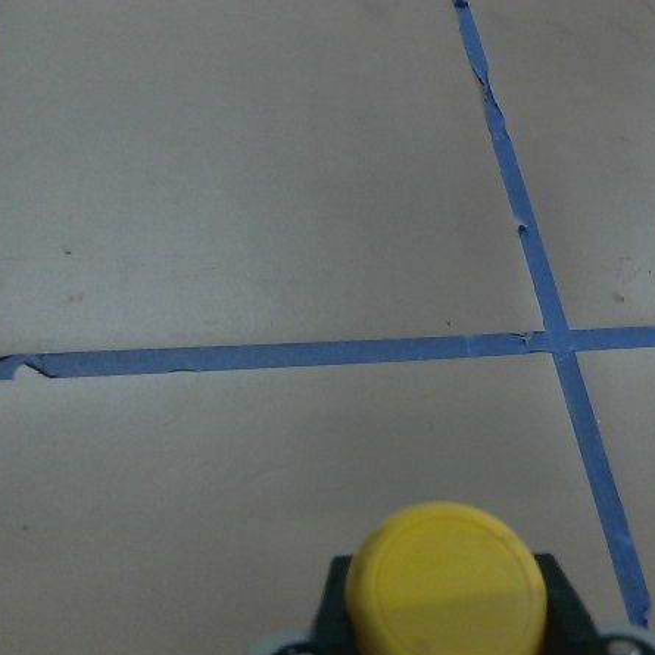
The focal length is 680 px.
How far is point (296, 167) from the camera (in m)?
0.308
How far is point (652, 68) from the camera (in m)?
0.383
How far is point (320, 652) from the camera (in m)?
0.115
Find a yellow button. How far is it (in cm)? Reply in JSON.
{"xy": [445, 588], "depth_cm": 13.1}
